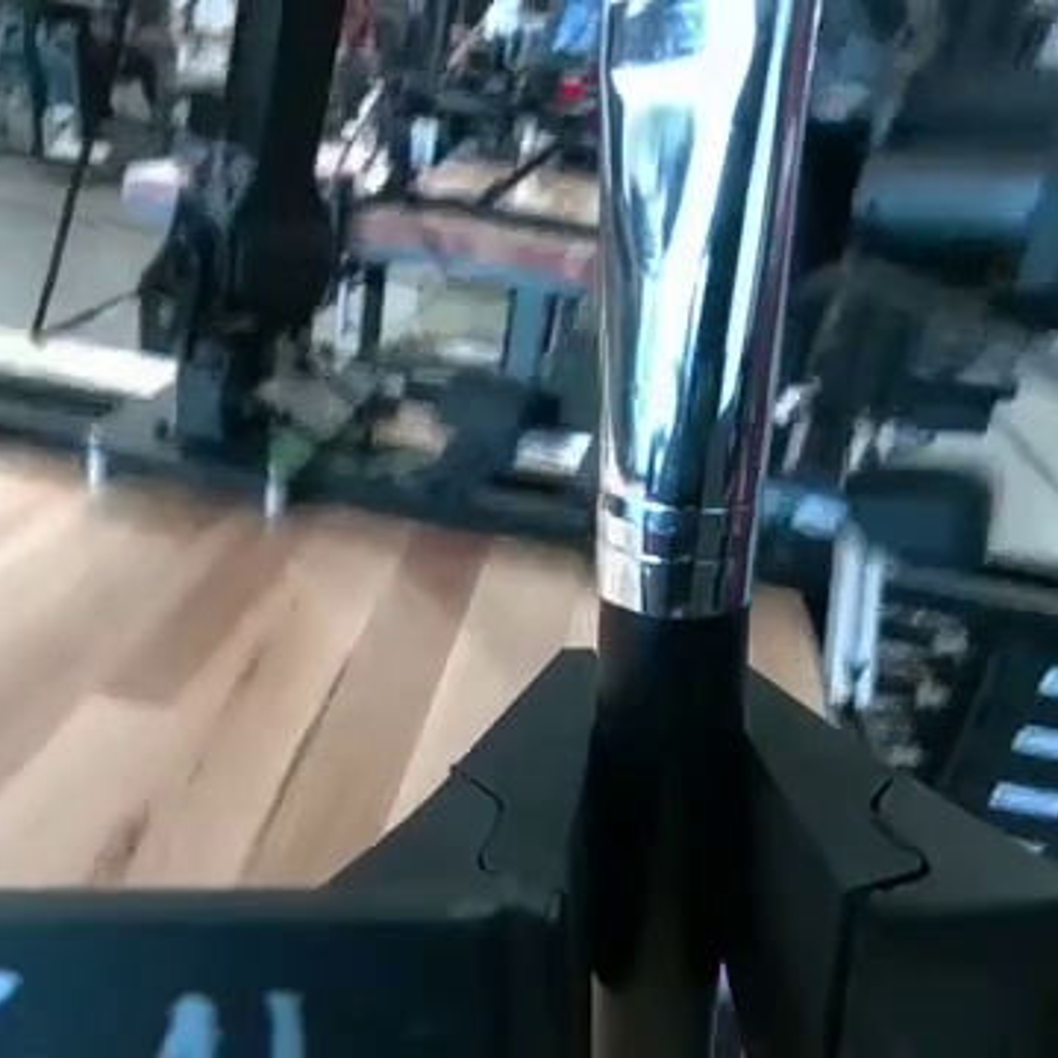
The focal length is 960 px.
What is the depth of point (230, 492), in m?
0.556
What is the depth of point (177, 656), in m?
0.418
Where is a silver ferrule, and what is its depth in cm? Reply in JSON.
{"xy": [703, 72], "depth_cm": 6.4}
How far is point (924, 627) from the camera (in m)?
0.532
